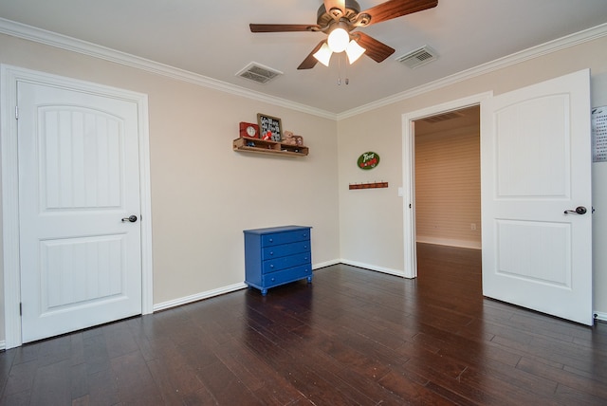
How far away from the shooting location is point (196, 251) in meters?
3.03

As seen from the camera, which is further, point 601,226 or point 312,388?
point 601,226

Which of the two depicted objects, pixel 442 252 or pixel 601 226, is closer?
pixel 601 226

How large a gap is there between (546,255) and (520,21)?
6.71 ft

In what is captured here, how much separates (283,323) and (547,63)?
3.51 metres

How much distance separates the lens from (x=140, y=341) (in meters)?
2.17

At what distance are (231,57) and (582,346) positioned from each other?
3.75 metres

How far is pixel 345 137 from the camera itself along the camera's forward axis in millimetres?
4488

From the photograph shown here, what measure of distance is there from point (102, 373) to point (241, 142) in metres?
2.41

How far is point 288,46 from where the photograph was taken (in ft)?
8.10

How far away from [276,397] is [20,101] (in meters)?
2.92

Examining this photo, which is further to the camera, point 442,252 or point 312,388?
point 442,252

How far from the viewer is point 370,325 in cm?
236

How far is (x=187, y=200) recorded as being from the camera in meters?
2.97

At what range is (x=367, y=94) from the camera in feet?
12.1

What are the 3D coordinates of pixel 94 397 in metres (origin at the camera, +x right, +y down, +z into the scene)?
(-1.21, 1.13, 1.56)

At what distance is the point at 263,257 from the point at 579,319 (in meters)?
2.96

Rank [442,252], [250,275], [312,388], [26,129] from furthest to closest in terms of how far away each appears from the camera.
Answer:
1. [442,252]
2. [250,275]
3. [26,129]
4. [312,388]

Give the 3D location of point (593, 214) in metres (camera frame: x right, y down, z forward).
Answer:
(2.55, 0.10, 2.37)

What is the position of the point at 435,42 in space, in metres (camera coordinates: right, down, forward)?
(1.21, -1.47, 2.47)

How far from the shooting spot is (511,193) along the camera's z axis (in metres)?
2.70

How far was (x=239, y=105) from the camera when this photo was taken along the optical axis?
3410mm

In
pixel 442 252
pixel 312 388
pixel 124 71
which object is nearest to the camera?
pixel 312 388
